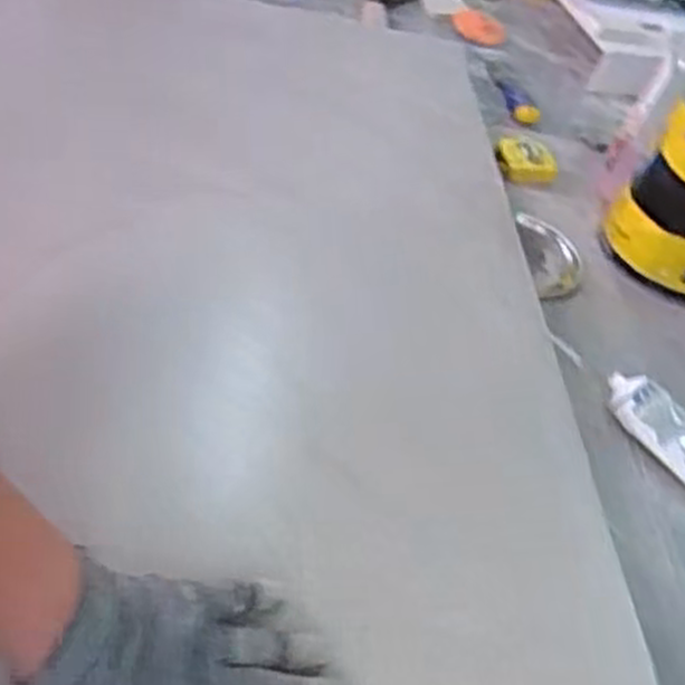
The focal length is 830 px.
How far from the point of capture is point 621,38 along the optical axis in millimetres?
1111

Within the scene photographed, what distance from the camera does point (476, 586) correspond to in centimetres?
56.7

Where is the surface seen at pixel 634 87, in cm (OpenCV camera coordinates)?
(36.1, -33.0, 111.2)

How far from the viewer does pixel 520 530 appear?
605 millimetres

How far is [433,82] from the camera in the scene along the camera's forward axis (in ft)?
3.264

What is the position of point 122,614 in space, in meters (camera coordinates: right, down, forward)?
(-0.112, 0.134, 0.418)

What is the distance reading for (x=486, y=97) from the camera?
3.507 feet

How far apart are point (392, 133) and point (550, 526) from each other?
426 mm

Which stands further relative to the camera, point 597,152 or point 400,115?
point 597,152

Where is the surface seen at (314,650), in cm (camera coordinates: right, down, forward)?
(-2.0, 17.0, 49.0)

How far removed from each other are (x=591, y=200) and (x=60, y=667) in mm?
784

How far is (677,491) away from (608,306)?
0.203 meters

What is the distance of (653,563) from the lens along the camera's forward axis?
66.5cm

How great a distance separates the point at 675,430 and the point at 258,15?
0.648 m

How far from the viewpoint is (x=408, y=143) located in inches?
33.70

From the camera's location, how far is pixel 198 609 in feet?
1.476

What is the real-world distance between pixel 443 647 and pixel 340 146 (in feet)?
1.538

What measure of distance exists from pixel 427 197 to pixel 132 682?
20.51 inches

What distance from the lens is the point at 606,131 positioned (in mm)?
1033
